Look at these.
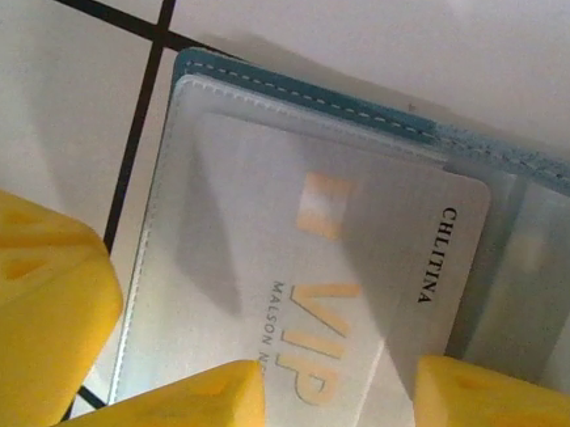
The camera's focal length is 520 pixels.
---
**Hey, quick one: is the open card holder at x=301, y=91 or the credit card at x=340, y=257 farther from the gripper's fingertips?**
open card holder

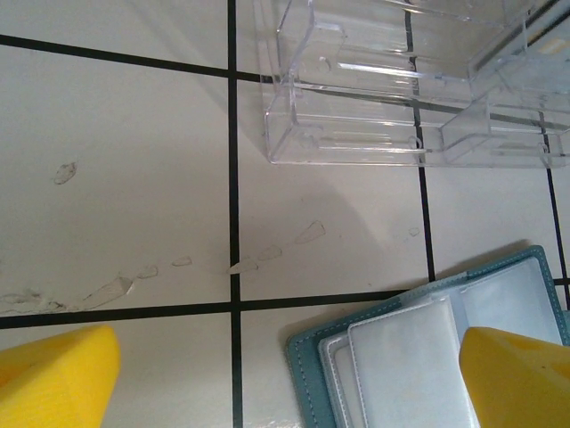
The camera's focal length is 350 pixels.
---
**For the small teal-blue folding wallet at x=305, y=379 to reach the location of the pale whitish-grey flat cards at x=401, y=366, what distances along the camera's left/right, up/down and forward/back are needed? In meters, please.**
right 0.04, up 0.00, forward 0.01

